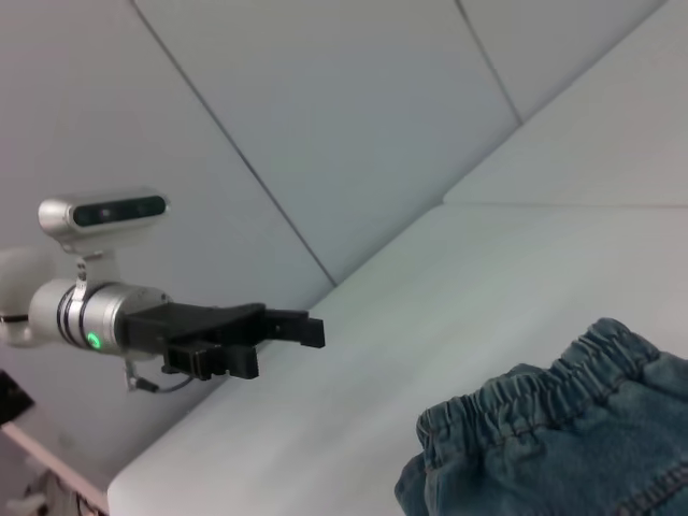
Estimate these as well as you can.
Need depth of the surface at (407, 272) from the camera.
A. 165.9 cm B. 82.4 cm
B.
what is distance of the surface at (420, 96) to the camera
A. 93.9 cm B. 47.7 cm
A.
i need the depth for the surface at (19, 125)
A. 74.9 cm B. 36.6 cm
A.
